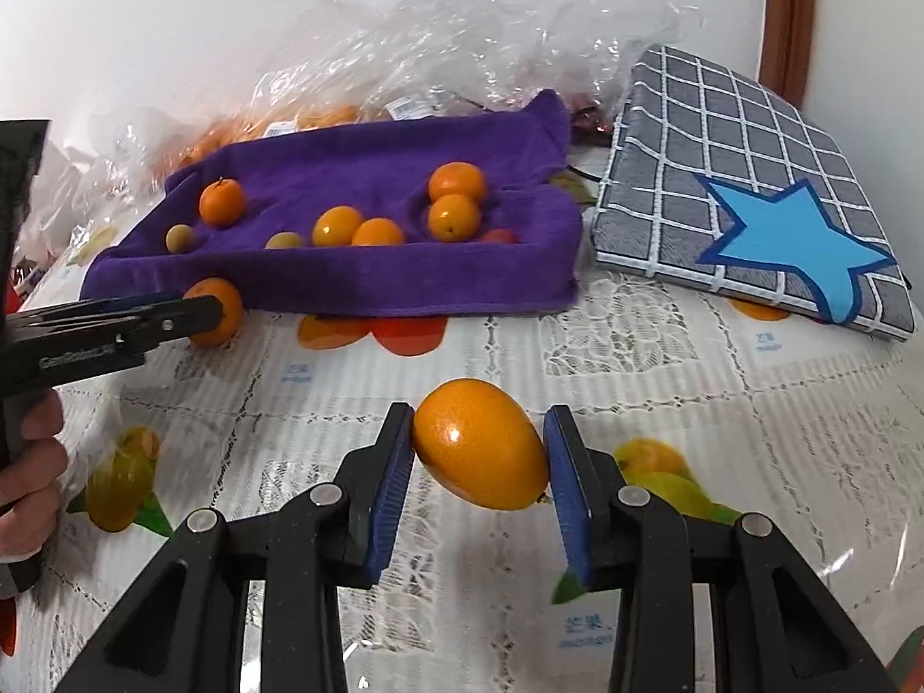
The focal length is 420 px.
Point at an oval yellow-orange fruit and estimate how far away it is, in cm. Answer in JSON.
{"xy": [482, 446], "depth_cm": 10.6}
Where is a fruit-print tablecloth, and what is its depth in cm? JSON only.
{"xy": [676, 364], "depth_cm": 18.5}
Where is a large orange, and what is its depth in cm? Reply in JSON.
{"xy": [226, 316], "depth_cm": 20.3}
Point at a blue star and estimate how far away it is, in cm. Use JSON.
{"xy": [792, 241], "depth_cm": 21.6}
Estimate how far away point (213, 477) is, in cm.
15.1
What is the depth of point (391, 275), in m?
0.207
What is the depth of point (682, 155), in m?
0.290
